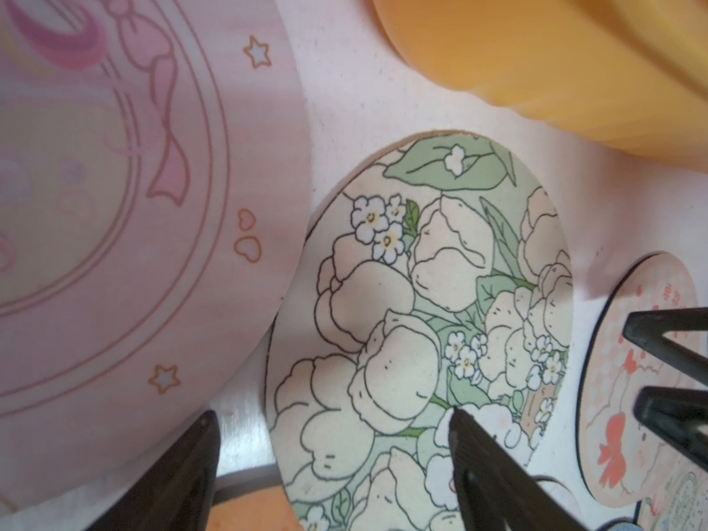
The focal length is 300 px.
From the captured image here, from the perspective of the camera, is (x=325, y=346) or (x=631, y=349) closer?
(x=325, y=346)

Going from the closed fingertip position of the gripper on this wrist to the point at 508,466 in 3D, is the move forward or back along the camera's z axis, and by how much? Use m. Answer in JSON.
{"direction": "back", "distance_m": 0.021}

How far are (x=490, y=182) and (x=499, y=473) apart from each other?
0.11 metres

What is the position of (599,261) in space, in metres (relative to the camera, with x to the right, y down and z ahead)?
(0.150, -0.002, 0.197)

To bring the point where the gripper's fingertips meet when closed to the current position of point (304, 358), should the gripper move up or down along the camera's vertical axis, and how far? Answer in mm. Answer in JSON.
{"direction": "up", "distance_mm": 18}

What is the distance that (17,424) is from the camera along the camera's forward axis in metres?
0.07

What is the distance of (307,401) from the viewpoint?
10.9 centimetres

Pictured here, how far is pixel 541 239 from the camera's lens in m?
0.17

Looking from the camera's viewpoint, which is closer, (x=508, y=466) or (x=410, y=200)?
(x=508, y=466)

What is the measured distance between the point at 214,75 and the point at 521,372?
18.9 cm

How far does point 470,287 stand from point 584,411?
137 millimetres

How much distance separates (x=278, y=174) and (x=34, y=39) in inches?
2.55

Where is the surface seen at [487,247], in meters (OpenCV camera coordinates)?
(0.063, -0.008, 0.147)

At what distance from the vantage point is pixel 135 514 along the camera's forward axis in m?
0.06

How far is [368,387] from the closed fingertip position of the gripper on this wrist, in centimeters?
3.0

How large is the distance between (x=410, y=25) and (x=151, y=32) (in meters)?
0.07

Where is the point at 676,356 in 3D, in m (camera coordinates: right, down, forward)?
(0.175, 0.047, 0.179)

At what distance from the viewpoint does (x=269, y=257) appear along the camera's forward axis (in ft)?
0.32

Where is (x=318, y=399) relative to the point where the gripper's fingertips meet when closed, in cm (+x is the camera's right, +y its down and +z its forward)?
(-0.5, -0.2, 1.5)

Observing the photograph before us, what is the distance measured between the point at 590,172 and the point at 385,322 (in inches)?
6.05

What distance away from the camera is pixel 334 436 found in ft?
0.38

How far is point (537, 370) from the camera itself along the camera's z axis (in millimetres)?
176

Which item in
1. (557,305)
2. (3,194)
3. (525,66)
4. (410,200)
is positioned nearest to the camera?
(3,194)

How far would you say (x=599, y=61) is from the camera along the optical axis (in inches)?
3.20

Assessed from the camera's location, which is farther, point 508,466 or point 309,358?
point 309,358

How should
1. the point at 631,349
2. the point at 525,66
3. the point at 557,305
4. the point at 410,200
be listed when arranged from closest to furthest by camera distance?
the point at 525,66 → the point at 410,200 → the point at 557,305 → the point at 631,349

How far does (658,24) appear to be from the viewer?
62mm
